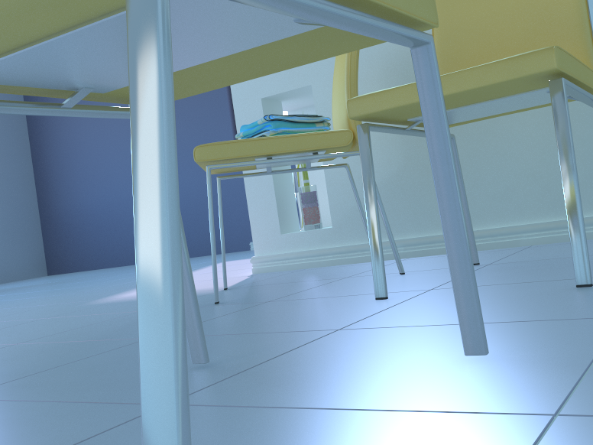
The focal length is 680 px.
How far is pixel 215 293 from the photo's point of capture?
1611 mm

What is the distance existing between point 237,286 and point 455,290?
1.41 m

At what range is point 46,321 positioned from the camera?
6.03 feet

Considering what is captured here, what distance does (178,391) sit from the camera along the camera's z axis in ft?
1.01

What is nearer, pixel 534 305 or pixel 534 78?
pixel 534 305

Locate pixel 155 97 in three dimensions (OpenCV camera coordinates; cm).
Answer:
(-7, -6, 33)

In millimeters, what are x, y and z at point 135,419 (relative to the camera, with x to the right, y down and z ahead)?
(-154, 188, 663)

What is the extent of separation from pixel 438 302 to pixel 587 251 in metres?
0.25

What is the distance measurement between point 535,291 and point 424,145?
1081 mm

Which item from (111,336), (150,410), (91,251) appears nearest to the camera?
(150,410)

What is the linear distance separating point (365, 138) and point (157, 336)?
983 mm

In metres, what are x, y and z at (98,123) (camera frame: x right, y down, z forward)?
(-1.77, -0.89, 6.11)

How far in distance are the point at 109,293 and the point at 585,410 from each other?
229 cm

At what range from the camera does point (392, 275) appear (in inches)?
65.6

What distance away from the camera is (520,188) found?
1.94 metres

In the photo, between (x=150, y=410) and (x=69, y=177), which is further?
(x=69, y=177)

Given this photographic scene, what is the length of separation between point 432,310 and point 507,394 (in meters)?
0.49

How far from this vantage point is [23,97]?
263 inches

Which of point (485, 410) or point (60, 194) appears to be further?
point (60, 194)

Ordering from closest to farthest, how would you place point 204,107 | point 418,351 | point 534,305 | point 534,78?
1. point 418,351
2. point 534,305
3. point 534,78
4. point 204,107

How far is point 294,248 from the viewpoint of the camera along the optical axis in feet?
7.85

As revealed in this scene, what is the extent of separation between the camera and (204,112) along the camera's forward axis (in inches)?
214

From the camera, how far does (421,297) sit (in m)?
1.20
